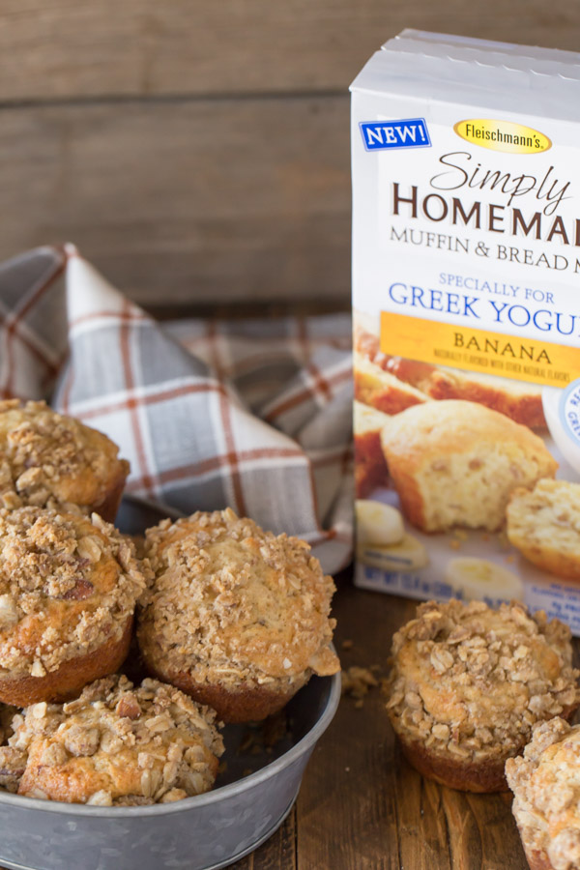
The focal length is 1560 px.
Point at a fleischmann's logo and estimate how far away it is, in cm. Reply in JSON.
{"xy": [503, 135], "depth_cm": 61.0}
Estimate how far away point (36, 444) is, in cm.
62.5
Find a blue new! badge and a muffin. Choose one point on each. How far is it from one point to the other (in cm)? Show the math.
Blue new! badge: at (395, 133), depth ≈ 62.5 cm
Muffin: at (234, 615), depth ≈ 57.6 cm
Gap in the image plane ≈ 19.7 cm
Depth gap = 62.5 - 57.6 = 4.9 cm
Total distance = √(gap in the image plane² + depth gap²) = √(19.7² + 4.9²) = 20.3 cm
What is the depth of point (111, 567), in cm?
57.7
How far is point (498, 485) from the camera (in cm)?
68.7
